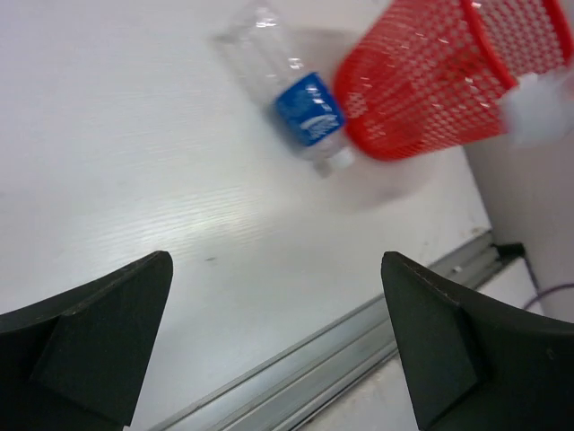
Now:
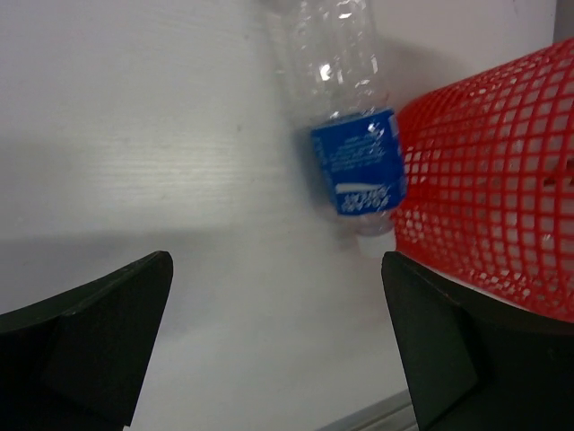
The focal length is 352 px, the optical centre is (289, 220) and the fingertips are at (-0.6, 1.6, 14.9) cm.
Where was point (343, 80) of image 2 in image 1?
[281, 64]
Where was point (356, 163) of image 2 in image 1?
[309, 106]
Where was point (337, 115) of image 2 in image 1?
[286, 87]
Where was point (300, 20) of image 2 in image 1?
[242, 42]
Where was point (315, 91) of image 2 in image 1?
[267, 77]
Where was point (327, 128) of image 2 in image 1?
[284, 94]
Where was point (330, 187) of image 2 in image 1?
[297, 128]
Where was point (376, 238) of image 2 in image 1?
[339, 153]
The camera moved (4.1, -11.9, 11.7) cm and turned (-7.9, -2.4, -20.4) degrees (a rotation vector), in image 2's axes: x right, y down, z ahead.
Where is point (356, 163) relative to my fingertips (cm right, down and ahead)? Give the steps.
Same point in image 1: (309, 106)
Lens distortion: small
With the camera's turn undone = (309, 106) rotated by (7.9, 2.4, 20.4) degrees = (375, 68)
Shift in y = 68 - 163 = -95 px
Pixels from centre = 68 - 220 = -152 px
Depth = (focal length × move down - pixels from centre × move ahead) / shift = (352 × (-11.9) - (-152) × 11.7) / (-95) = (-4188.8 - (-1778.4)) / (-95) = -2410.4 / (-95) = 25.4 cm
Right of the camera = (x - centre x) × depth / focal length = (356 - 289) × 25.4 / 352 = 4.8 cm
Down from the camera = (y - centre y) × depth / focal length = (163 - 220) × 25.4 / 352 = -4.1 cm
Offset = (right, down, depth) - fingertips = (4.8, -4.1, 25.4) - (-0.6, 1.6, 14.9) = (5.4, -5.7, 10.5) cm
Between the fingers? no
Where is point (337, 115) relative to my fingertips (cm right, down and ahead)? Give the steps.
Same point in image 1: (286, 87)
Lens distortion: small
With the camera's turn undone = (286, 87) rotated by (7.9, 2.4, 20.4) degrees = (359, 39)
Shift in y = 39 - 115 = -76 px
Pixels from centre = 39 - 220 = -181 px
Depth = (focal length × move down - pixels from centre × move ahead) / shift = (352 × (-11.9) - (-181) × 11.7) / (-76) = (-4188.8 - (-2117.7)) / (-76) = -2071.1 / (-76) = 27.3 cm
Right of the camera = (x - centre x) × depth / focal length = (337 - 289) × 27.3 / 352 = 3.7 cm
Down from the camera = (y - centre y) × depth / focal length = (115 - 220) × 27.3 / 352 = -8.1 cm
Offset = (right, down, depth) - fingertips = (3.7, -8.1, 27.3) - (-0.6, 1.6, 14.9) = (4.3, -9.7, 12.4) cm
Between the fingers? no
